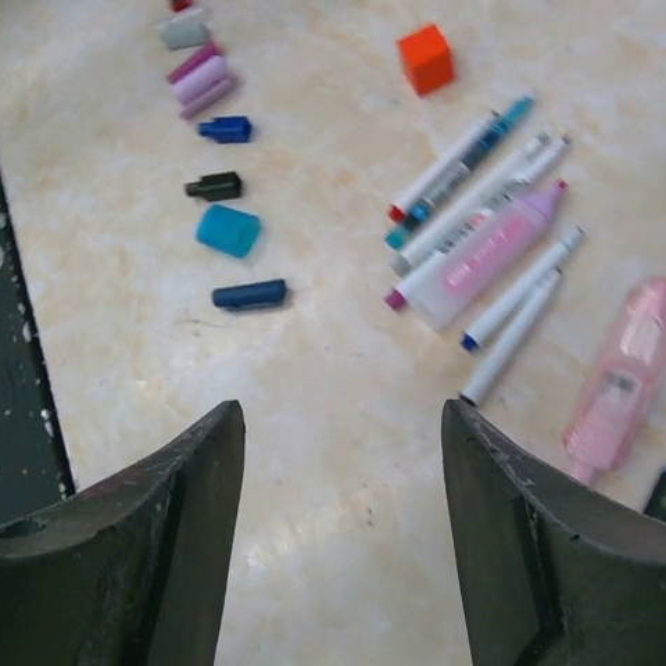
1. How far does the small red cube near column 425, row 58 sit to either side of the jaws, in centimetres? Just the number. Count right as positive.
4.3
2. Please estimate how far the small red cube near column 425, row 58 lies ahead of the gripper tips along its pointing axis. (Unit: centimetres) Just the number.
25.9
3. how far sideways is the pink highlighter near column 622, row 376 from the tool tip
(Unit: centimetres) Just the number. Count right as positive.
12.0
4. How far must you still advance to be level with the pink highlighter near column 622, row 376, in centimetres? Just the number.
7.6
